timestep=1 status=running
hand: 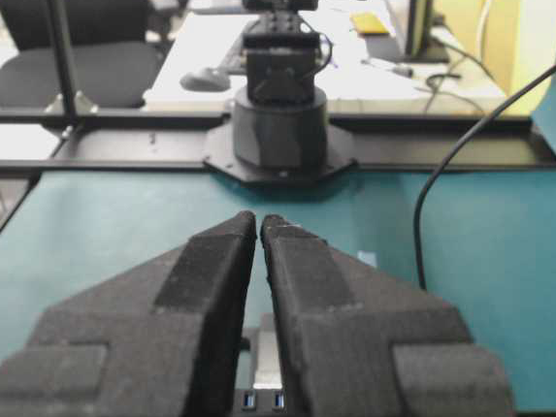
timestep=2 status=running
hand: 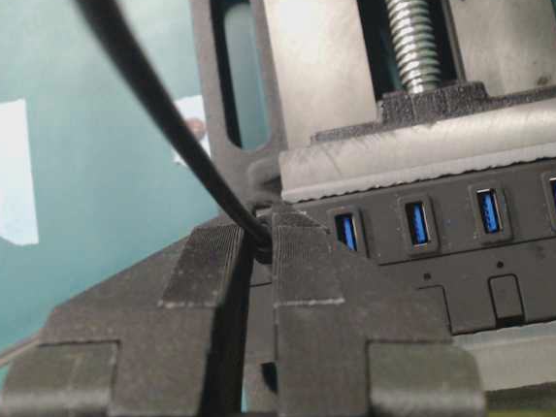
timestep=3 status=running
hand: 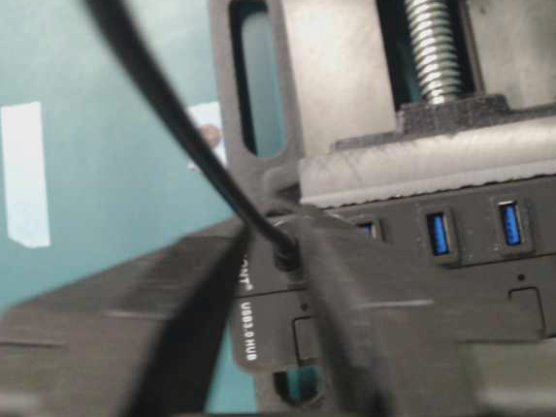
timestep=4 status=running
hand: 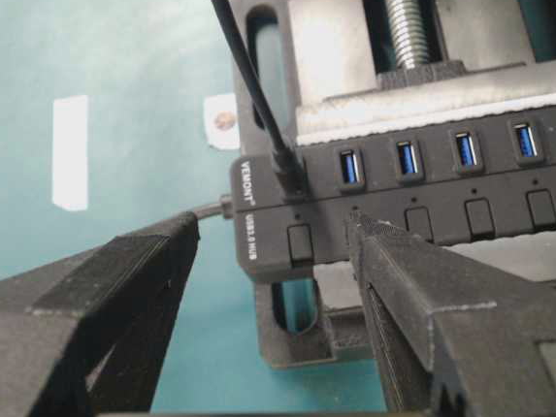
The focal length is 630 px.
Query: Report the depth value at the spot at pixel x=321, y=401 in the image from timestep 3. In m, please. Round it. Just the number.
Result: 0.2
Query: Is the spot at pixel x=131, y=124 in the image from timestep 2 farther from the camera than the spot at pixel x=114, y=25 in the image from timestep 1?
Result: No
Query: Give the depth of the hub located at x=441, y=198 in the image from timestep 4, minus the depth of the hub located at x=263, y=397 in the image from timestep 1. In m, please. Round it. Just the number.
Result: -0.2
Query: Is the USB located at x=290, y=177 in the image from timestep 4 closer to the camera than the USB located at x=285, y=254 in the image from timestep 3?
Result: No
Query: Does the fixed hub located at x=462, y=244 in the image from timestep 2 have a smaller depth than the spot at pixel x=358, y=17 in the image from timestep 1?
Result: Yes
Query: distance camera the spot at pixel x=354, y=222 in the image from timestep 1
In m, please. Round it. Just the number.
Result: 0.7
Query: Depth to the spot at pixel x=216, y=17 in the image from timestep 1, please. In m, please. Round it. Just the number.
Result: 1.6
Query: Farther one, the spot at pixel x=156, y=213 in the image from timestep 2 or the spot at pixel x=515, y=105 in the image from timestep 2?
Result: spot at pixel x=156, y=213 in the image from timestep 2
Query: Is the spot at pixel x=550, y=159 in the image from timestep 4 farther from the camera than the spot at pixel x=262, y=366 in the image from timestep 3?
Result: Yes
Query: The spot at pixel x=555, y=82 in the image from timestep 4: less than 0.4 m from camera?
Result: Yes
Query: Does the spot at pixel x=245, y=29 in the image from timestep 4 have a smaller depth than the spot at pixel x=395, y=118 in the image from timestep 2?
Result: No
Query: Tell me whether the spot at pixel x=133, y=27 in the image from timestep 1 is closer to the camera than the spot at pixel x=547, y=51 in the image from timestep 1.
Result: No
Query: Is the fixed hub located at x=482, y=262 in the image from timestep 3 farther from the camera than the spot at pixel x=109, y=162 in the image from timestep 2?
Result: No
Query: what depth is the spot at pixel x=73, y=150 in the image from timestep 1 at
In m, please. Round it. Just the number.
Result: 0.9
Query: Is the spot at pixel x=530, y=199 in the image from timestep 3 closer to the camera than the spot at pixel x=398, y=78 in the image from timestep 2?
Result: Yes
